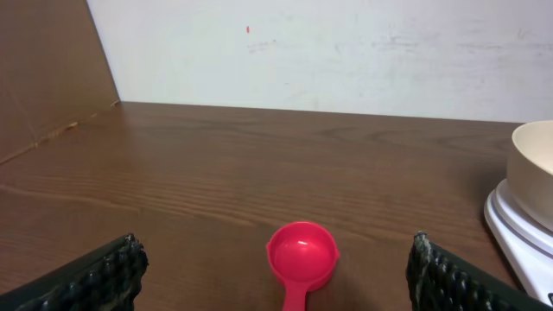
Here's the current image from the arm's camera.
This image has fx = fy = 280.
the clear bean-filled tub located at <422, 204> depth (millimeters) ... not in this picture
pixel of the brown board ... <42, 70>
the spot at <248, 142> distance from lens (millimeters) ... 499
